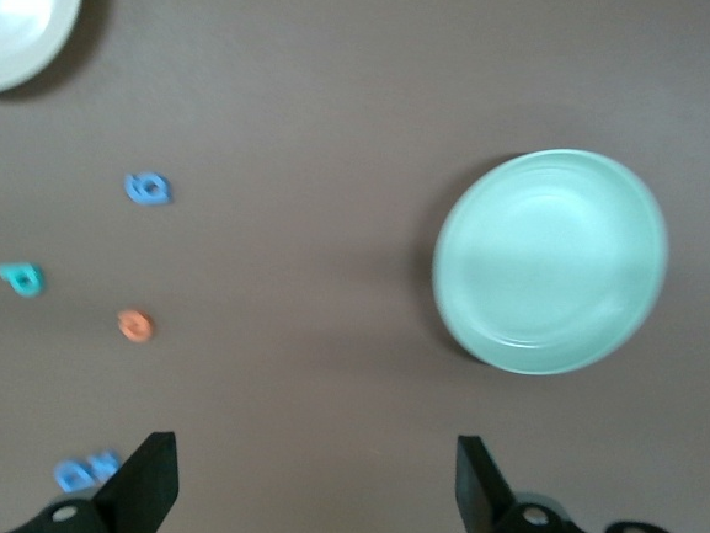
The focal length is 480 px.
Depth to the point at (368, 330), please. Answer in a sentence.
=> The z-distance from the camera to the point at (368, 330) is 44.0 cm.
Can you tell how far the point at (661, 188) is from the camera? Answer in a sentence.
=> The z-distance from the camera to the point at (661, 188) is 41.9 cm.
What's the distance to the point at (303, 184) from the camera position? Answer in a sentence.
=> The point at (303, 184) sits 40.9 cm from the camera.
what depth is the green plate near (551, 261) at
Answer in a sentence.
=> Measured from the camera, the green plate near (551, 261) is 42.6 cm away.
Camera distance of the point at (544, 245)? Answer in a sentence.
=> Measured from the camera, the point at (544, 245) is 42.2 cm away.
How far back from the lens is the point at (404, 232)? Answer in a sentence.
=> The distance from the camera to the point at (404, 232) is 42.0 cm.
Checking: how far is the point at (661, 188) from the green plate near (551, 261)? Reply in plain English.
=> Straight-line distance, the point at (661, 188) to the green plate near (551, 261): 11.4 cm.
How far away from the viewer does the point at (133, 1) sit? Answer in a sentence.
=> The depth at the point at (133, 1) is 37.4 cm.
